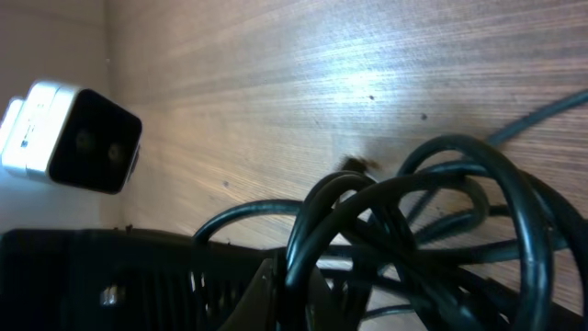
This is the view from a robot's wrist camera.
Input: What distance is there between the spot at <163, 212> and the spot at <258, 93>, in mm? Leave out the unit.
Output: 342
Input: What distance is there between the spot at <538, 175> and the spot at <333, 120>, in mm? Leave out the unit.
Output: 137
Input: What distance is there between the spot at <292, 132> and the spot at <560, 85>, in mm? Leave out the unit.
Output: 188
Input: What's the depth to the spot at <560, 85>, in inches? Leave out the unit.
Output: 6
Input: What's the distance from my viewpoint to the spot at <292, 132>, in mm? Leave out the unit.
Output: 279
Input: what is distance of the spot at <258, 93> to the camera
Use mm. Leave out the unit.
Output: 307
